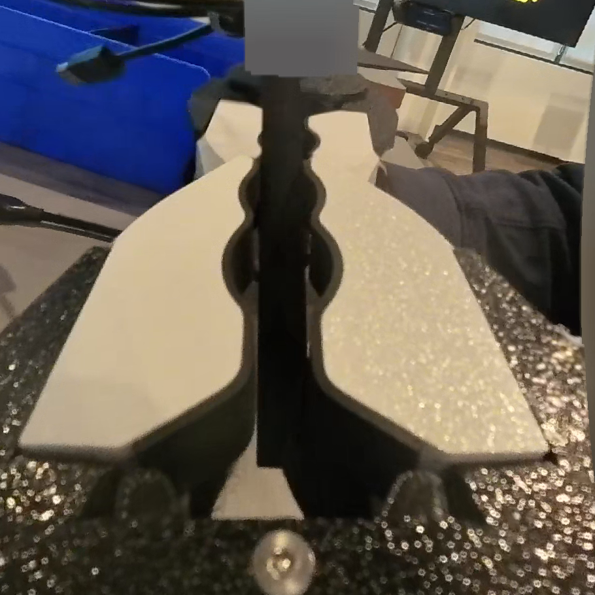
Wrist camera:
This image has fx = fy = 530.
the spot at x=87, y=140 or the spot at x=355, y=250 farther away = The spot at x=87, y=140.
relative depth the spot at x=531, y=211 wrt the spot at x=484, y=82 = -359 centimetres.
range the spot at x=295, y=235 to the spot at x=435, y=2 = 288 centimetres.
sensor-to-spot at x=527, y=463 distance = 7 centimetres.
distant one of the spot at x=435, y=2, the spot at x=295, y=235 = The spot at x=435, y=2.
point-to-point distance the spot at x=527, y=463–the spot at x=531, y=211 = 32 centimetres.
